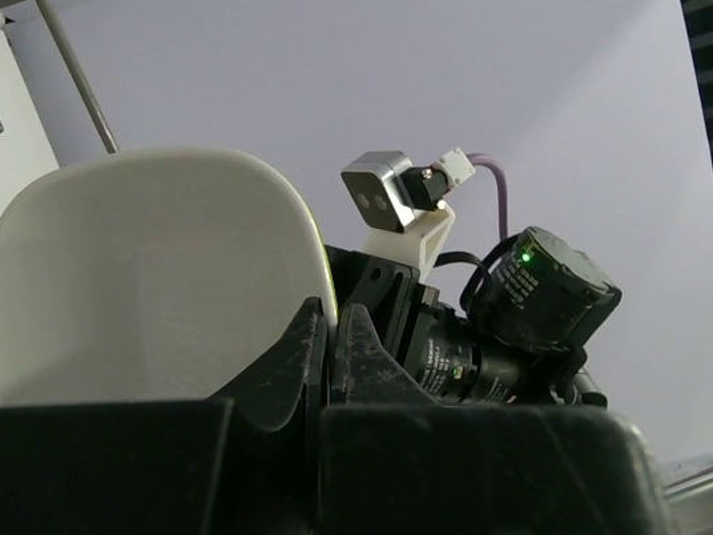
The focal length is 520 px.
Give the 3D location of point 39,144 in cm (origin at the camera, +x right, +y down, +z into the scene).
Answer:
(-39.7, -15.4, 64.4)

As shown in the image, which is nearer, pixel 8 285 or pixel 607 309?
pixel 8 285

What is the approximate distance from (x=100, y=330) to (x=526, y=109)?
74.1 cm

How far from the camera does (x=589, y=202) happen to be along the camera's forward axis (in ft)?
2.63

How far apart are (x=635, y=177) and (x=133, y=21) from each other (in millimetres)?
782

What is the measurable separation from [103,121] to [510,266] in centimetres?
22.1

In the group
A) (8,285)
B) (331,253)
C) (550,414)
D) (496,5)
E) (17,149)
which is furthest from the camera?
(496,5)

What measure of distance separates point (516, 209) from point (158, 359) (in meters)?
0.71

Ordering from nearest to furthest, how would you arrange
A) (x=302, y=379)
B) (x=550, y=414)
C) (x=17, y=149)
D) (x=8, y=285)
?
(x=550, y=414)
(x=302, y=379)
(x=8, y=285)
(x=17, y=149)

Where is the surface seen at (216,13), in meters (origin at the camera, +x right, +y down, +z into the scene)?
(-0.200, -0.362, 0.731)

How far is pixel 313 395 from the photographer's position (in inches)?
3.22

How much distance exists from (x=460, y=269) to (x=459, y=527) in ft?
2.60

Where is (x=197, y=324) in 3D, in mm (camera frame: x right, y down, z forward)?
(-49, 17, 162)

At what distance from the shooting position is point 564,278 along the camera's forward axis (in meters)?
0.29

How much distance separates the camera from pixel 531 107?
2.529ft

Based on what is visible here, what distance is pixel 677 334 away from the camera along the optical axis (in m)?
0.85

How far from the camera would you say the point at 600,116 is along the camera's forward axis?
0.78 m

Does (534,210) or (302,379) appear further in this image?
(534,210)

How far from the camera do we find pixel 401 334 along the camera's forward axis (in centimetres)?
26.2

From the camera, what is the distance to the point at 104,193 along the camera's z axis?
14.8cm

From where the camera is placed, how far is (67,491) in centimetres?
3.1

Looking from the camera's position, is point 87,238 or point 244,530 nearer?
point 244,530

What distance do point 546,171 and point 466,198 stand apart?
131 millimetres
